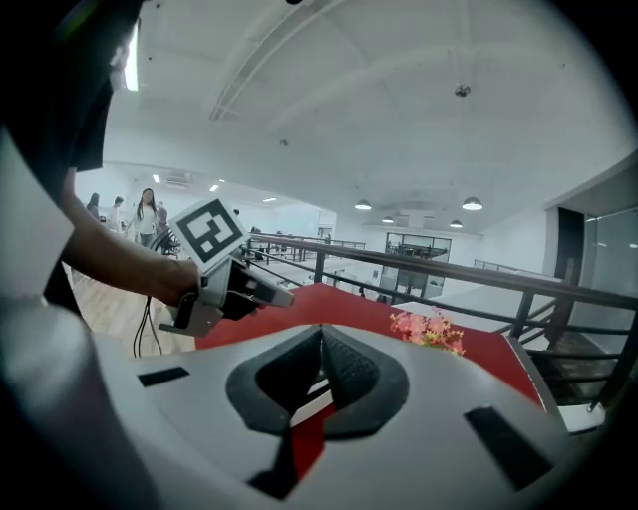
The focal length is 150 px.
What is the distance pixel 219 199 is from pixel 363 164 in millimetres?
4610

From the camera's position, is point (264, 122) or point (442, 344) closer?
point (442, 344)

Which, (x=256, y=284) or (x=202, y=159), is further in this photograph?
(x=202, y=159)

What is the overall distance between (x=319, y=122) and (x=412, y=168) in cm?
282.7

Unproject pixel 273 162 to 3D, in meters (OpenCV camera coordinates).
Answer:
(-1.169, -2.191, 3.390)

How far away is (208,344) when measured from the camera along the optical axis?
0.337 metres

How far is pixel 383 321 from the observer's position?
0.607 metres

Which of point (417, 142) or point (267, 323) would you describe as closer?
point (267, 323)

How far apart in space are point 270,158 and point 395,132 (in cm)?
297.0

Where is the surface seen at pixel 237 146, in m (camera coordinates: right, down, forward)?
(-1.870, -2.338, 2.767)

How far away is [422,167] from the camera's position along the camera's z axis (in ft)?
11.222

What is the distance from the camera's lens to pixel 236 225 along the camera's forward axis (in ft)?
0.510

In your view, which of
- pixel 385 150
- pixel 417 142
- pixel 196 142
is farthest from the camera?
pixel 385 150

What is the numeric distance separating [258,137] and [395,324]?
4.101 metres

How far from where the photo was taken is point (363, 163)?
3.824 metres

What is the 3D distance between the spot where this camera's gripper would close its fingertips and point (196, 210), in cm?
15.5

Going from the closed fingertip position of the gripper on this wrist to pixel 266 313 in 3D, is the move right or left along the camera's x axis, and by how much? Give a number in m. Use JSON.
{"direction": "left", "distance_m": 0.217}

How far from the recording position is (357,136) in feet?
9.596

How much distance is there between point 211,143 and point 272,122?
142.3cm

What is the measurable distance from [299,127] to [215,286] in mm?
3894

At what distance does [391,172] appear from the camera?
3.960 metres

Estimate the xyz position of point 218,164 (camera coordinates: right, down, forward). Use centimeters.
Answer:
(-230.0, -192.9, 276.2)

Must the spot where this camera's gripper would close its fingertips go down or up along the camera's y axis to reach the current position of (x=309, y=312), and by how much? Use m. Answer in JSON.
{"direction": "down", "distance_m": 0.229}

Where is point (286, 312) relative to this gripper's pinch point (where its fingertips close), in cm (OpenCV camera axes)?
(-13.8, 22.1, 51.0)

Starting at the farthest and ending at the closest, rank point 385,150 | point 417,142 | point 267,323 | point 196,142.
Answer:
point 385,150 > point 417,142 > point 196,142 > point 267,323

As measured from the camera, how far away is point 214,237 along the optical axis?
138mm

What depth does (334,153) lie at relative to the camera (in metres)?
3.620
